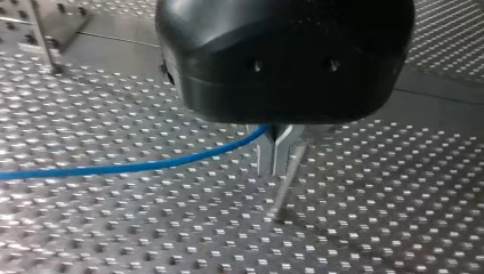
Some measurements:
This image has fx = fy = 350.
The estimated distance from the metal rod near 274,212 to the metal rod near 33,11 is 31.4 cm.
